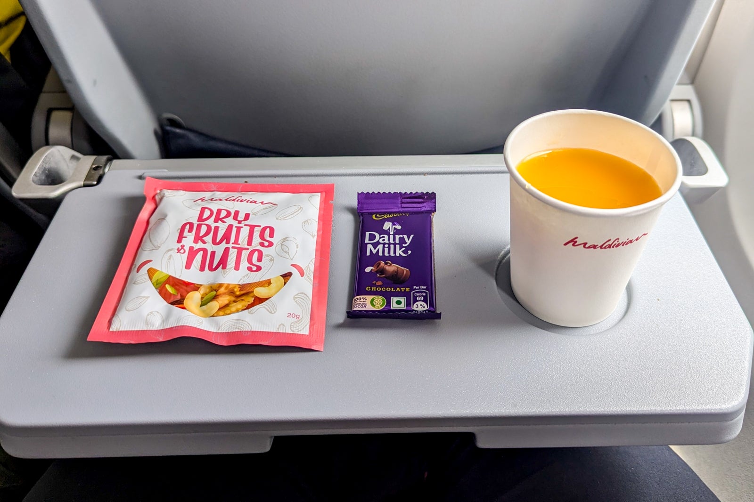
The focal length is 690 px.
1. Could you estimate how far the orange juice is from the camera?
33.4cm.
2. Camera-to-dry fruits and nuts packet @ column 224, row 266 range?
37.1cm.
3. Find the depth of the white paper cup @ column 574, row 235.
30.3cm.
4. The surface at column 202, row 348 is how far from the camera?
34.8cm.
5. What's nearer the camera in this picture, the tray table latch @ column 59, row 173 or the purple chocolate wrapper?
The purple chocolate wrapper.
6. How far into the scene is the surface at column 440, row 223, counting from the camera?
40.1cm.
